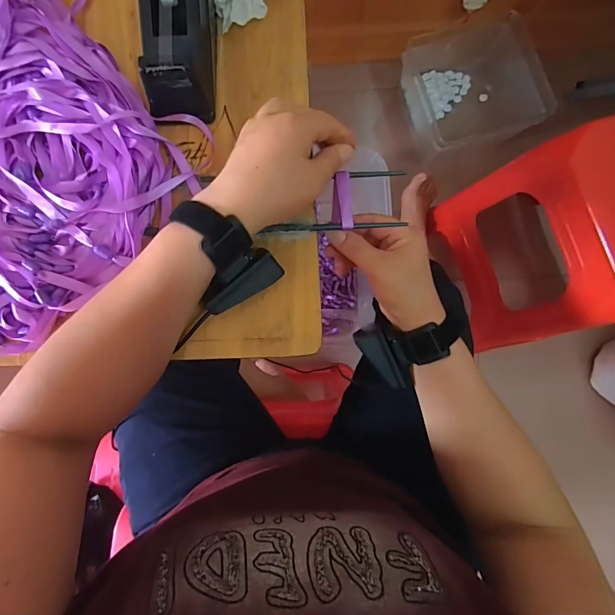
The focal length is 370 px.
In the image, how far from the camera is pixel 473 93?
1.141 m

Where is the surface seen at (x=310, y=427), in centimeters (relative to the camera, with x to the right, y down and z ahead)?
(-0.2, 21.3, 66.5)

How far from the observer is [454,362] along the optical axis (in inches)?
14.37

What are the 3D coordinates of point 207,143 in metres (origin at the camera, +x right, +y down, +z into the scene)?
(-0.098, -0.157, 0.339)

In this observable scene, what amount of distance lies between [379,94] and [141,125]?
105.9 centimetres

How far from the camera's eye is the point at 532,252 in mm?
1125

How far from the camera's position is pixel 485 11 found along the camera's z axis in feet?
3.304

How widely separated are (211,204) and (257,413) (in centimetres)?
33.9

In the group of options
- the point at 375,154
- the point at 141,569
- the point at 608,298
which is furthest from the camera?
the point at 375,154

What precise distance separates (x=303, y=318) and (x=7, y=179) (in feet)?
0.966

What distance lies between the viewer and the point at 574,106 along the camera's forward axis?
1217 mm

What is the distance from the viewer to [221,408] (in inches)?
18.64

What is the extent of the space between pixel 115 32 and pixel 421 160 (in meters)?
0.957

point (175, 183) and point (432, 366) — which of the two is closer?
point (175, 183)

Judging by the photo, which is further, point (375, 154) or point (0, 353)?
point (375, 154)

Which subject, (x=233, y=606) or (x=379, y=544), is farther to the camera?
(x=379, y=544)

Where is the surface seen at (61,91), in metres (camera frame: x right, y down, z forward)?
(-0.225, -0.197, 0.305)

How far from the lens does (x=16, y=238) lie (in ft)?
0.970

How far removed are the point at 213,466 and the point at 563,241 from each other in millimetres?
691

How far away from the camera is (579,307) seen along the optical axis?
705 mm

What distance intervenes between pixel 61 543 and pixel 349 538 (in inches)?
7.40

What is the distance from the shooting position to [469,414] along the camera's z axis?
0.366 m

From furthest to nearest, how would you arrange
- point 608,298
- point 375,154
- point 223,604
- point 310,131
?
point 375,154, point 608,298, point 310,131, point 223,604
